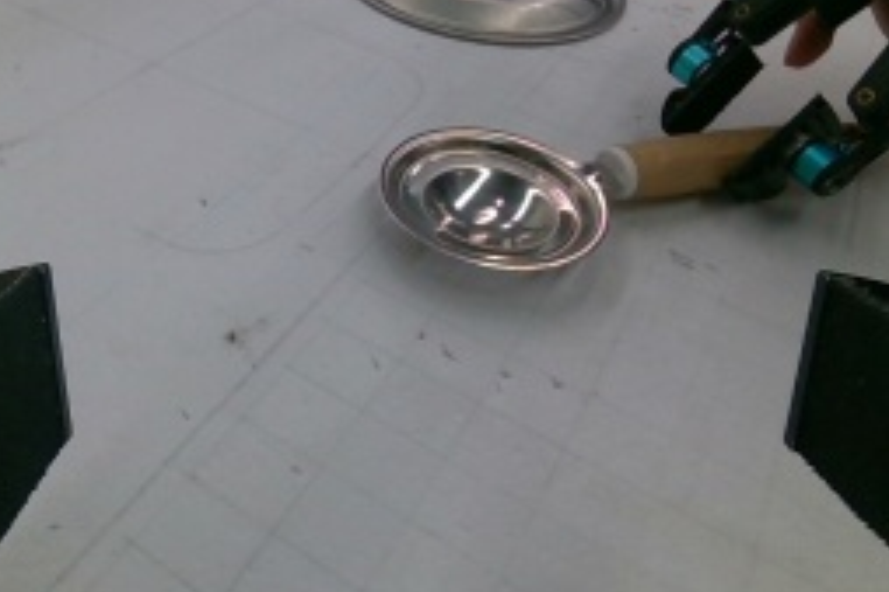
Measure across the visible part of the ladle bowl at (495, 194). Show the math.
Real size ≈ 7.1 cm
Edge pixels: (386, 201), (603, 201)
Apparent size = 603 - 386 = 217 px
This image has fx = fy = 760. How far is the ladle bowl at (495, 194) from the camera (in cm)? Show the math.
Distance from the camera = focal length · real size / apparent size = 760 · 7.1 / 217 = 24.9 cm
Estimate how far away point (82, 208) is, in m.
0.241
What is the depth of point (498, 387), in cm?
20.3
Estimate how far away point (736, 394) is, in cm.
20.9
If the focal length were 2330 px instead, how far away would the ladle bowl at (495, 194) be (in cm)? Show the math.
Distance from the camera = focal length · real size / apparent size = 2330 · 7.1 / 217 = 76.2 cm
